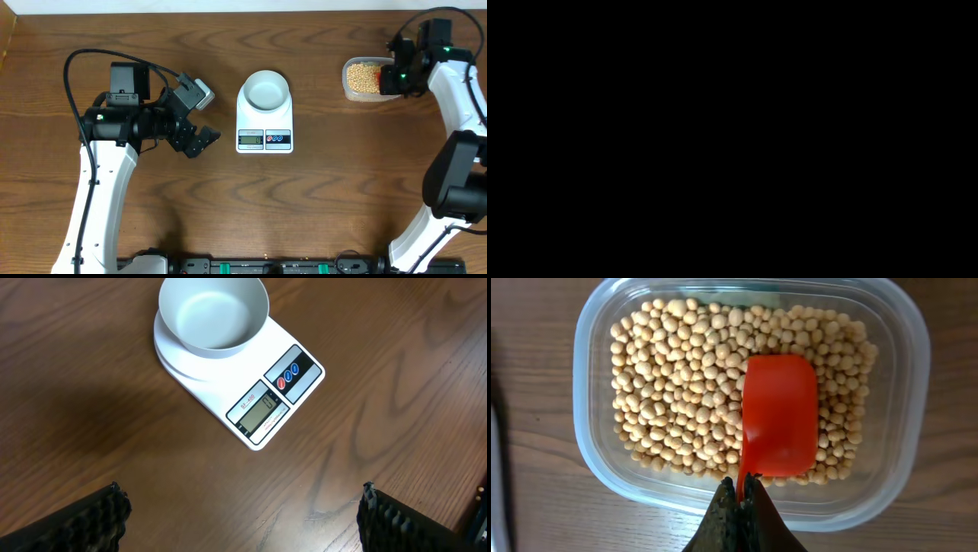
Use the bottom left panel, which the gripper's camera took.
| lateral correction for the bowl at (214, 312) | left |
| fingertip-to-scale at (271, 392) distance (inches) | 9.3 |
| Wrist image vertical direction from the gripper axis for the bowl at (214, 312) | up |
